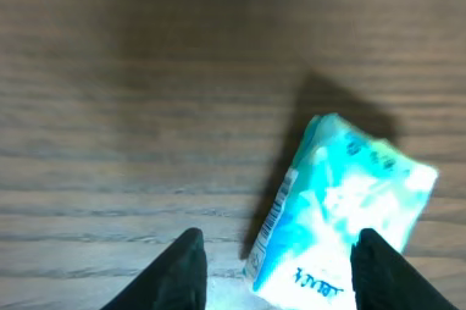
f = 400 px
> How deep is the black barcode relative to the fingertips, in the gripper's pointing direction? Use a full sentence.
The axial distance from the jaws to the black barcode is 0.051 m.
> How far does the hand need to go straight ahead to be even with the mint-green crinkled plastic packet? Use a full sentence.
The fingertips would draw even with the mint-green crinkled plastic packet after a forward move of 0.053 m.
> Does the mint-green crinkled plastic packet appear on the right-hand side relative to the gripper? Return a boolean.
True
